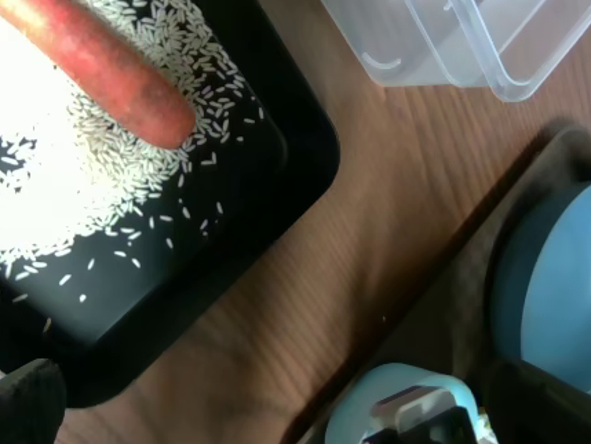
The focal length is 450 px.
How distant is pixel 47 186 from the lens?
20.3 cm

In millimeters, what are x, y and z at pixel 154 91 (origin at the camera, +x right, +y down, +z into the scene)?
(-62, -57, 194)

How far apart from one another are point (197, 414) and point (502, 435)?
220 mm

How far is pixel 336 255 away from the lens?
30.4cm

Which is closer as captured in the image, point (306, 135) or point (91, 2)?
point (91, 2)

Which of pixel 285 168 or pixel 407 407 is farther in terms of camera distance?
pixel 285 168

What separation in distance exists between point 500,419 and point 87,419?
0.733 ft

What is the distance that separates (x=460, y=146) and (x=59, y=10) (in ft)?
0.92

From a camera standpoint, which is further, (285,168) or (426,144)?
(426,144)

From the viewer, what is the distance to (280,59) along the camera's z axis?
0.730ft

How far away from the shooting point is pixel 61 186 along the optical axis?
0.21m

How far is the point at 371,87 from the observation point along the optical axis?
0.29 m

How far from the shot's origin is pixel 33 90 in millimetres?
193

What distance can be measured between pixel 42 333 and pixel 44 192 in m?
0.07

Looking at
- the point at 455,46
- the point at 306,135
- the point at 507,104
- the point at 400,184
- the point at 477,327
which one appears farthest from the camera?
the point at 477,327

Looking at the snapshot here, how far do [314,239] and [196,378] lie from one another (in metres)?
0.11

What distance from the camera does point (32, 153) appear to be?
0.20 m

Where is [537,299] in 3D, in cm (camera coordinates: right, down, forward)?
(22.8, 7.3, 42.9)

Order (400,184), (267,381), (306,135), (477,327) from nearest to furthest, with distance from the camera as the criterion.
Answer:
(306,135) → (267,381) → (400,184) → (477,327)

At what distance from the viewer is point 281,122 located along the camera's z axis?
0.25m

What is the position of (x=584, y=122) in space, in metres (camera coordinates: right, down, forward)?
(0.270, -0.094, 0.428)

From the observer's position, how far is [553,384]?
0.08 metres

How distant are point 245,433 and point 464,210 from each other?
235mm
